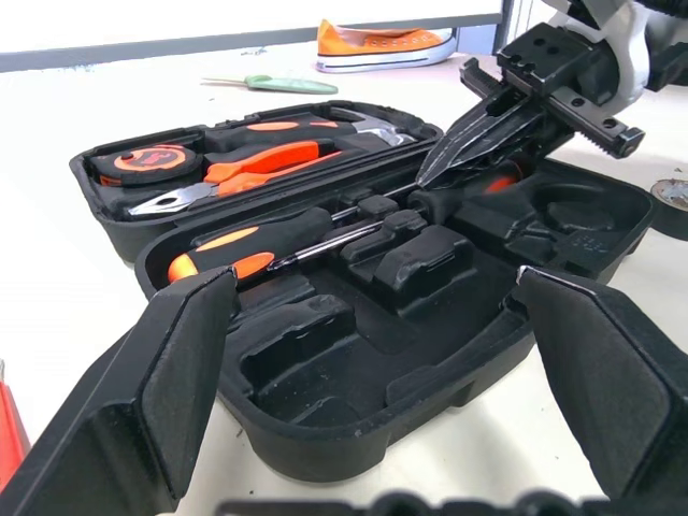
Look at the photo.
Compare the spot at pixel (175, 487) with the spot at pixel (414, 218): which one is closer to the camera?
The spot at pixel (175, 487) is nearer.
distance from camera to the spot at pixel (68, 233)? Give it in metres.
Its depth is about 0.25 m.
How far is the spot at pixel (199, 180) from me, looking through this camera? Give it in metres.
Its depth is about 0.26 m.
Is the spot at pixel (69, 230) at a shallower depth than the spot at pixel (213, 378)? (yes/no)
No
